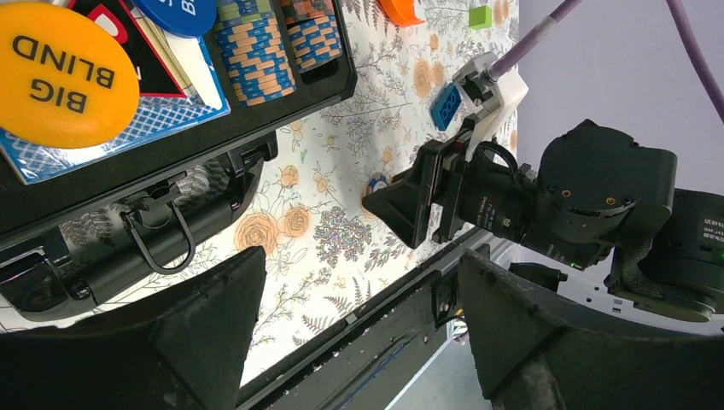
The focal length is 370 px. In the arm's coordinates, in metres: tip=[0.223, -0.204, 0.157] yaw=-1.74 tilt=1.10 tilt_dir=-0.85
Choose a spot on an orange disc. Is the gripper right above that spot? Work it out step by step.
Orange disc: at (68, 81)
Going straight down, the gripper lands at: (202, 224)
Offset right in the picture ~ -0.075 m
Offset up in the picture ~ 0.065 m
Picture right, in the arm's axes = (cos(yaw), sin(yaw)) = (cos(-1.74), sin(-1.74)) = (-0.168, -0.986)
Picture up, in the arm's axes = (-sin(yaw), cos(yaw)) = (0.986, -0.168)
Move = offset right * picture right + offset up * picture up = -0.075 * (-0.168, -0.986) + 0.065 * (0.986, -0.168) = (0.077, 0.063) m
New position = tip + move = (0.223, -0.204) + (0.077, 0.063) = (0.300, -0.141) m
Distance to move = sqrt(0.077**2 + 0.063**2) = 0.099 m
Lined up (within 0.02 m)? 0.099 >= 0.02, so no
